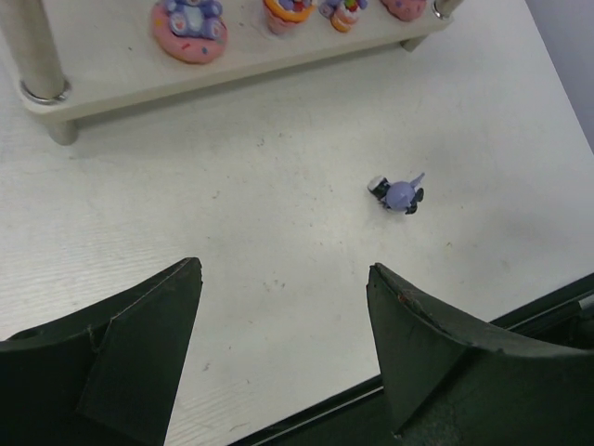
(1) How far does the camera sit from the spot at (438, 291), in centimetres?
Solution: Approximately 43.0 centimeters
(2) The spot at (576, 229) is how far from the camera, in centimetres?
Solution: Approximately 57.3 centimeters
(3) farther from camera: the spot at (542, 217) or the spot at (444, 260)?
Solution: The spot at (542, 217)
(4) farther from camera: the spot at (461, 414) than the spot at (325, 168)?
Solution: No
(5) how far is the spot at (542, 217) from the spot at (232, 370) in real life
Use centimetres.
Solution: Approximately 50.3 centimeters
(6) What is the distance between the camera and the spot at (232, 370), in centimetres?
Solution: Approximately 31.9 centimeters
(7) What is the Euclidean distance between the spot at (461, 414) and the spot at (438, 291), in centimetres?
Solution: Approximately 39.2 centimeters
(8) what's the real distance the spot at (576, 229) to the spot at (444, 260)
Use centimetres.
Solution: Approximately 29.7 centimeters
